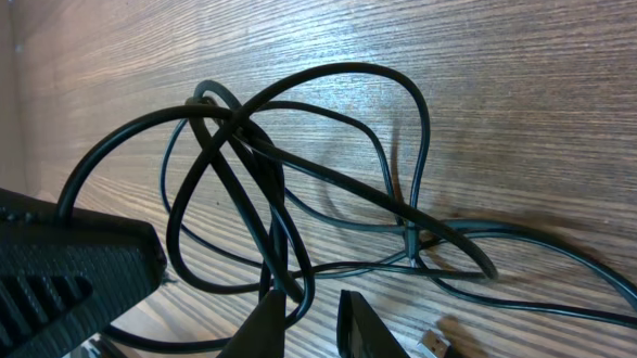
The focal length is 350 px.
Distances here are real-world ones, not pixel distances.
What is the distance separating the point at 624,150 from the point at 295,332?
0.682 ft

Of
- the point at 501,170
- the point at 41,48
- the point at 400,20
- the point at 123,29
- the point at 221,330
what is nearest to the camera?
the point at 501,170

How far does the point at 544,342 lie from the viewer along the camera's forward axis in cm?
14.8

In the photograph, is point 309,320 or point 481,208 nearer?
point 481,208

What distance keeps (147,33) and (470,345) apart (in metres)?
0.371

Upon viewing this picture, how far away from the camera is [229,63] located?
26.4 centimetres

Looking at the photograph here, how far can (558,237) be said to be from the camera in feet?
0.463

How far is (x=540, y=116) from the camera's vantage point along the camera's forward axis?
5.56 inches

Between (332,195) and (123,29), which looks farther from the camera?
(123,29)

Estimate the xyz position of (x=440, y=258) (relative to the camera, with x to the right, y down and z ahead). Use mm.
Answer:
(60, 39, 173)

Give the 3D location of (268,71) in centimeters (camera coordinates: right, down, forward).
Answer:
(-3.4, -7.3, 23.8)

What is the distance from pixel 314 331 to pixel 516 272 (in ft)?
0.439

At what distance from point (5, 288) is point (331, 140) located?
16.0 cm

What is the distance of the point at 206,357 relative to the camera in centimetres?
32.4

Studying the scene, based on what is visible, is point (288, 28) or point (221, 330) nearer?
point (288, 28)

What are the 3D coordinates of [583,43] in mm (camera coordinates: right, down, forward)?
(99, -51, 131)

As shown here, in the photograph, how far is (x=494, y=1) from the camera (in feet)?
0.486

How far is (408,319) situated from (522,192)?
0.289 ft

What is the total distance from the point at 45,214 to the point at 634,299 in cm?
19.1

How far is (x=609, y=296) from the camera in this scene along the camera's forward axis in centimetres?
13.3

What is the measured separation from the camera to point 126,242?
85 mm

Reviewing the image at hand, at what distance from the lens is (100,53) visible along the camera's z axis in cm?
42.0

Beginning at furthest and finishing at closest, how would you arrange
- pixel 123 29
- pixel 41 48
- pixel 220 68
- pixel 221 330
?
pixel 41 48 → pixel 123 29 → pixel 221 330 → pixel 220 68
